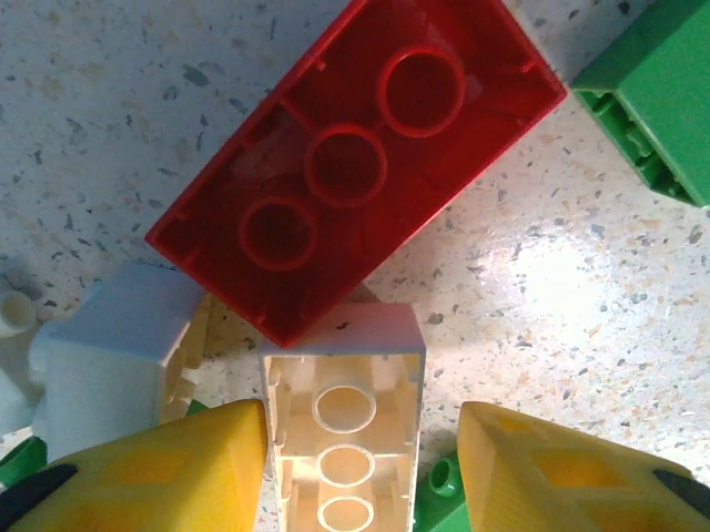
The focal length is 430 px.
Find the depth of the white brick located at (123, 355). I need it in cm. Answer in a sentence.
Along the camera's viewing axis, the white brick located at (123, 355) is 7.2 centimeters out.

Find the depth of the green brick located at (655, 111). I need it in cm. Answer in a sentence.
Along the camera's viewing axis, the green brick located at (655, 111) is 7.3 centimeters out.

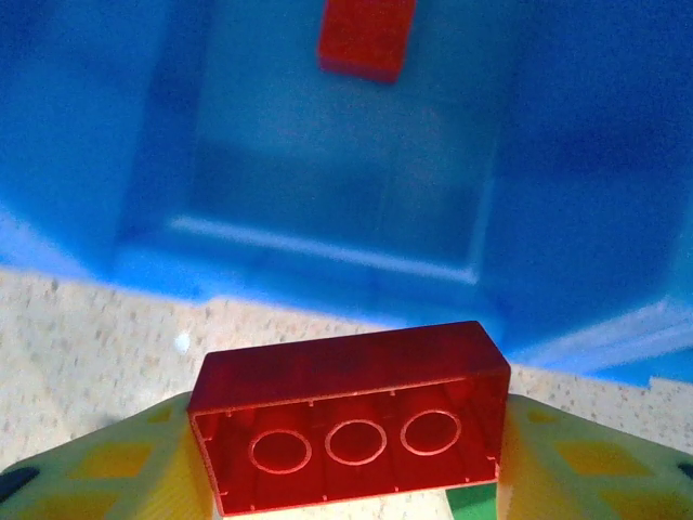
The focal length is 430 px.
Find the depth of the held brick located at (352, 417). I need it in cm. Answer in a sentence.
Along the camera's viewing axis, the held brick located at (352, 417) is 8.3 centimeters out.

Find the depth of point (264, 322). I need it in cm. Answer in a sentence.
Along the camera's viewing axis, point (264, 322) is 19.5 centimeters out.

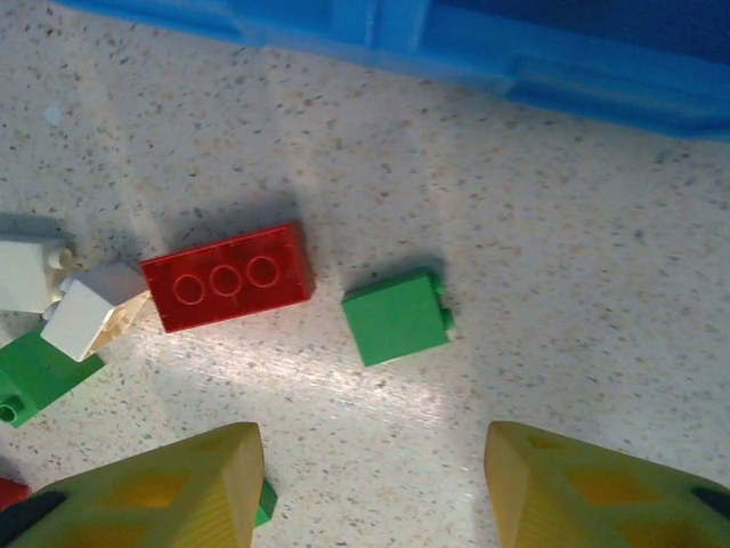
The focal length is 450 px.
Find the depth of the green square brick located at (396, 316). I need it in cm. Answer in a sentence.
Along the camera's viewing axis, the green square brick located at (396, 316) is 18.6 centimeters out.

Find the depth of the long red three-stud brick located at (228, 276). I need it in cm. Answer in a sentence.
Along the camera's viewing axis, the long red three-stud brick located at (228, 276) is 18.0 centimeters out.

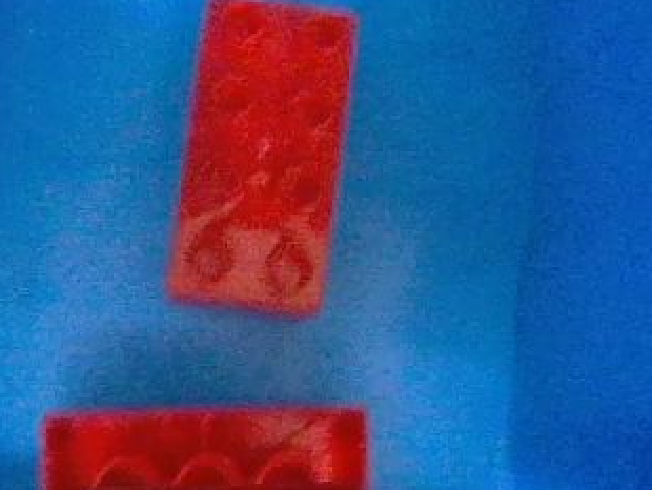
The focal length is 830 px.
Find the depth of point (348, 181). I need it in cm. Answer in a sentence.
Along the camera's viewing axis, point (348, 181) is 19.2 centimeters out.

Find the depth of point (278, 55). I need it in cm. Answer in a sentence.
Along the camera's viewing axis, point (278, 55) is 17.4 centimeters out.

